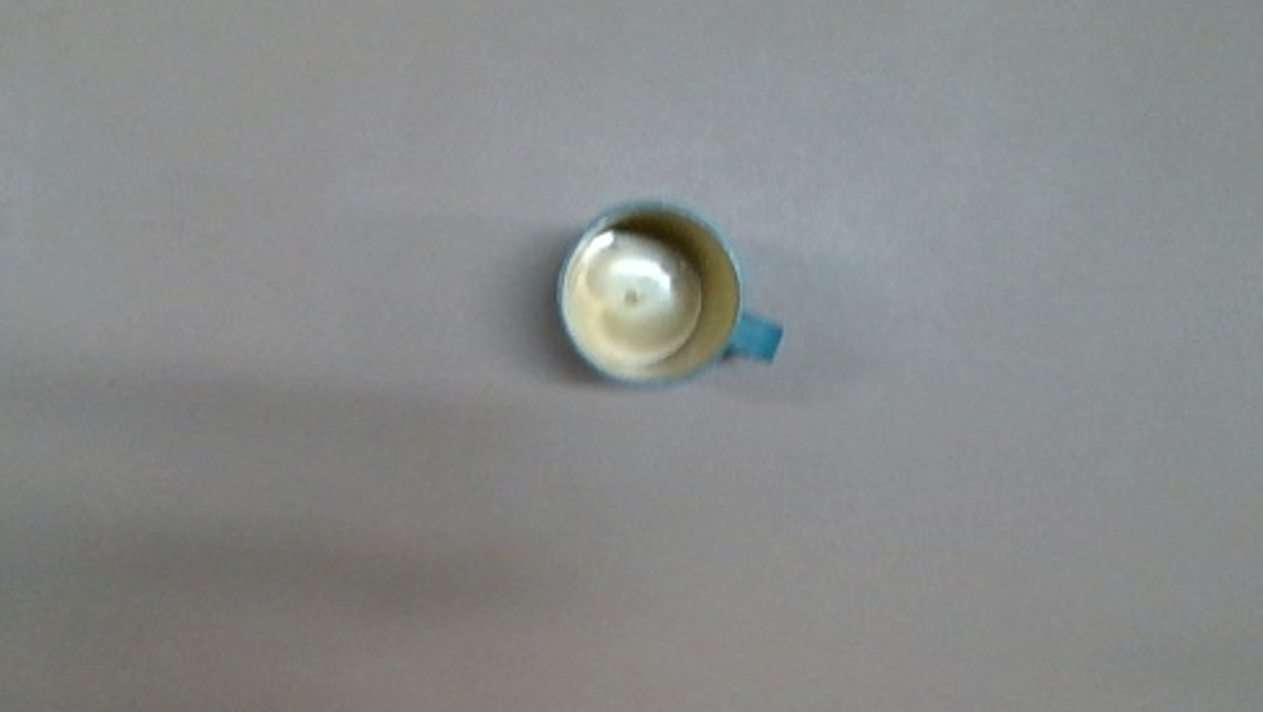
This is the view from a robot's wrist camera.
Judging by the image, how wide do you think the cup is in millimeters? Return JSON.
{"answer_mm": 92}
